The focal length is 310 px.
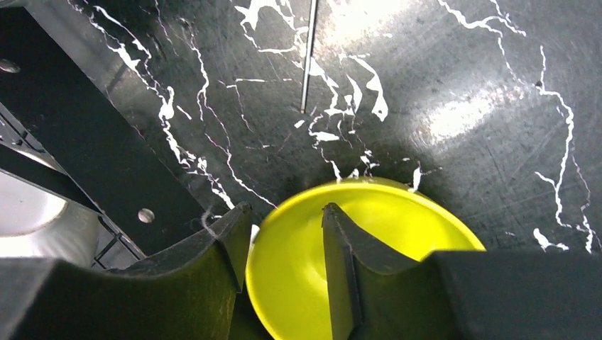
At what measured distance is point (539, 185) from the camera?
15.2 centimetres

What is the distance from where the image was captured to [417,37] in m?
0.144

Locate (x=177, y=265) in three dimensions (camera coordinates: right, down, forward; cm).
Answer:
(-2.9, 2.2, 7.3)

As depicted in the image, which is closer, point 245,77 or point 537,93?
point 537,93

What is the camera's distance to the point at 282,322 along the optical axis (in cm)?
16.7

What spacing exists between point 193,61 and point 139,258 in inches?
6.46

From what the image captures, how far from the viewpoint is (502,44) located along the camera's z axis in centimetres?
13.6

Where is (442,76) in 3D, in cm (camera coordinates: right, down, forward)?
(6.8, -4.6, 14.7)

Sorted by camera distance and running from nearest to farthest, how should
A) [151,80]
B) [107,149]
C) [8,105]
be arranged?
[8,105]
[107,149]
[151,80]

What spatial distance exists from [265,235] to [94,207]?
8.0 cm

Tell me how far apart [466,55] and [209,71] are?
0.134 meters

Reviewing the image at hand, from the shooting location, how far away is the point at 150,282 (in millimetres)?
46

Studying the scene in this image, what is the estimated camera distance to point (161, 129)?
0.199 meters

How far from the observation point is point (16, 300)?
0.101 feet

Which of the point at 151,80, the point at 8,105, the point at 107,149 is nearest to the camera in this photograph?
the point at 8,105

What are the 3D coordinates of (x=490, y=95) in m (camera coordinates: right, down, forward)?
(0.089, -0.037, 0.144)

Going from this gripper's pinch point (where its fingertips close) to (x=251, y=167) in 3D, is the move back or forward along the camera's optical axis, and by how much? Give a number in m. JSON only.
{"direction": "forward", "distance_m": 0.041}

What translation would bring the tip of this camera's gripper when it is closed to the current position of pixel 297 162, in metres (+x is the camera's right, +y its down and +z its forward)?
(0.006, -0.024, 0.032)

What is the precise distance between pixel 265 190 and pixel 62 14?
0.168 metres

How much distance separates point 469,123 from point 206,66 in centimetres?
14.5

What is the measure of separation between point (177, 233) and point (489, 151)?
165mm

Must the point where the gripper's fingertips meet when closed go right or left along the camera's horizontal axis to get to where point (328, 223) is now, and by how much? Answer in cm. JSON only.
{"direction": "right", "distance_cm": 1.8}

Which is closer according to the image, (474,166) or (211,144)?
(474,166)

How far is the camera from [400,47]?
0.483 feet

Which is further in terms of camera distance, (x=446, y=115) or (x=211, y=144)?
(x=211, y=144)

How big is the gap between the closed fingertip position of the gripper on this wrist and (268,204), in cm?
4.9

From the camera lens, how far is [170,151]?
20.3 centimetres
